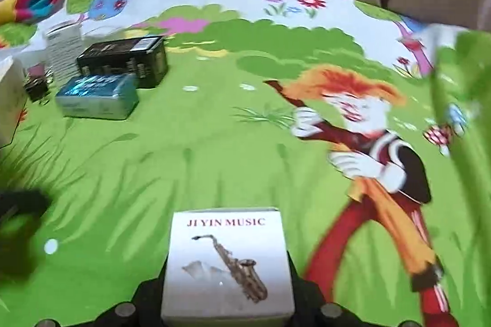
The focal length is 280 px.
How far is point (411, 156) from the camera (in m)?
0.178
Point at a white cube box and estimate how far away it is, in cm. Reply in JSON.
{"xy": [226, 288], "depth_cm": 7.9}
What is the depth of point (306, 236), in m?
0.137
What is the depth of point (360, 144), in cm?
18.4
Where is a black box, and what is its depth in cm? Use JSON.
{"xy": [141, 57], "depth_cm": 21.2}
